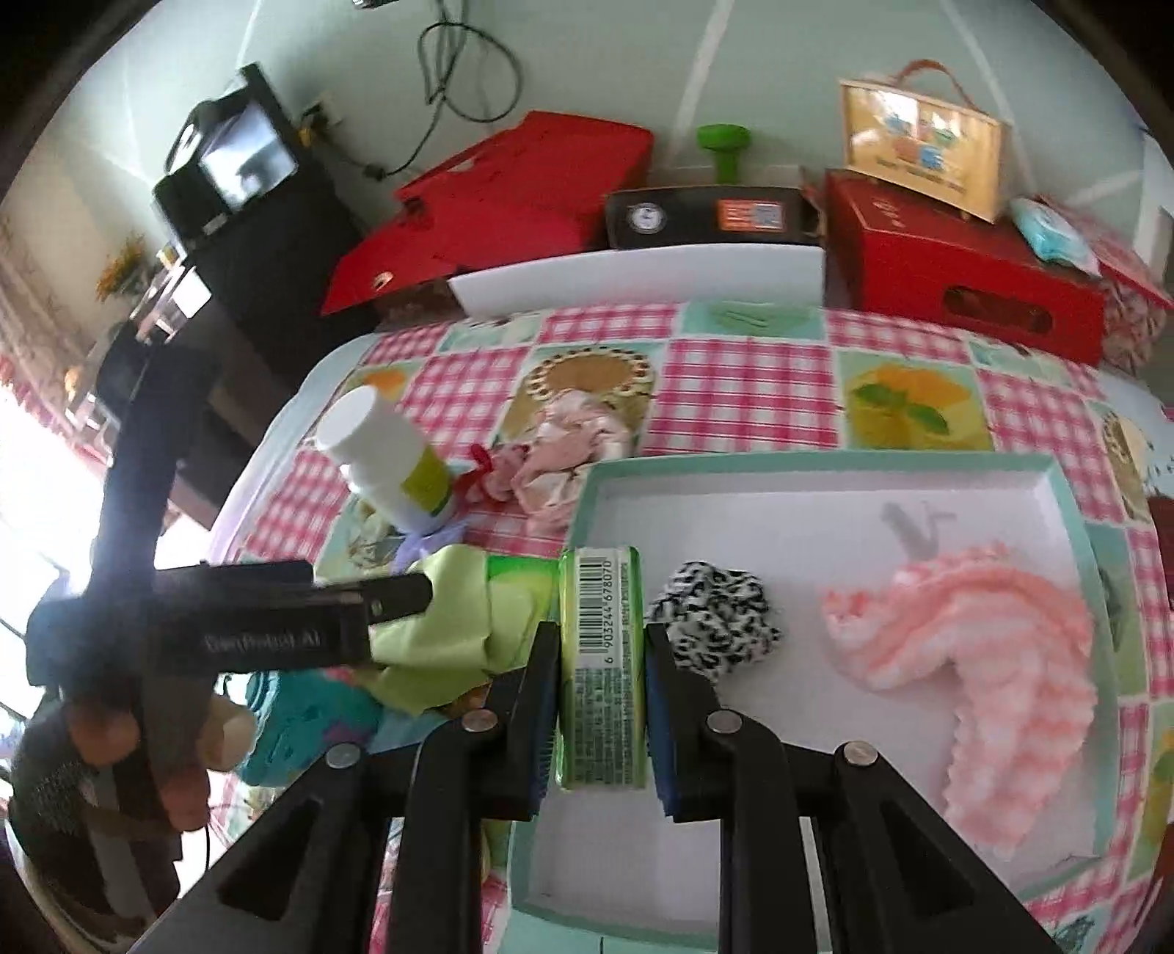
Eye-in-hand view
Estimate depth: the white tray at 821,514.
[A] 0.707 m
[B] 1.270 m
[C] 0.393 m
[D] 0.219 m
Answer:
D
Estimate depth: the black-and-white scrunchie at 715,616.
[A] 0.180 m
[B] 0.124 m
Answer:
A
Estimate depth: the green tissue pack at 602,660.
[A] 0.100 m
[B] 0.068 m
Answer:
A
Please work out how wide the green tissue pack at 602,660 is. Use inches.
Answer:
0.7 in.
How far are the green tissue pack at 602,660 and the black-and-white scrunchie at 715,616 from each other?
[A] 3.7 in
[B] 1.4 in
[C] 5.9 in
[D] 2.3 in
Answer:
A
